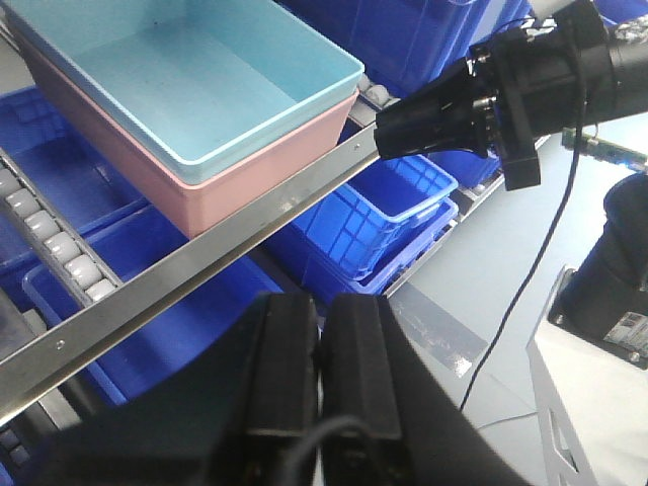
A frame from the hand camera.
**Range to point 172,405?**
0.073 meters.

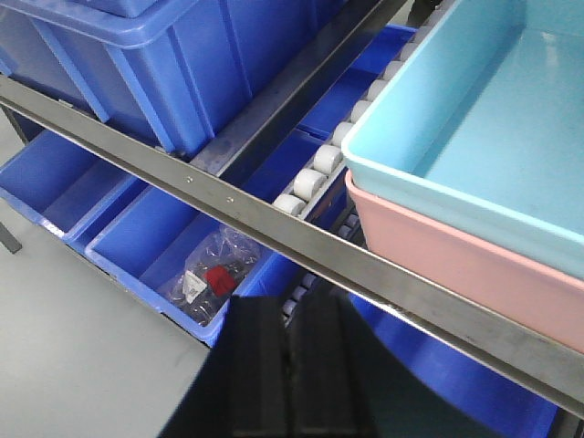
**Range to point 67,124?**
0.628 meters.

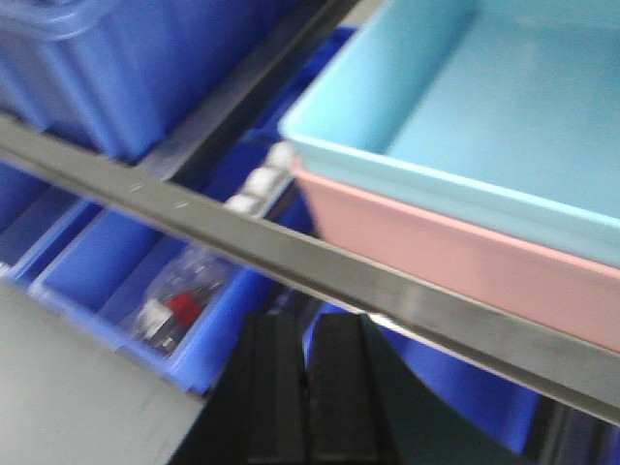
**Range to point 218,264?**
0.981 meters.

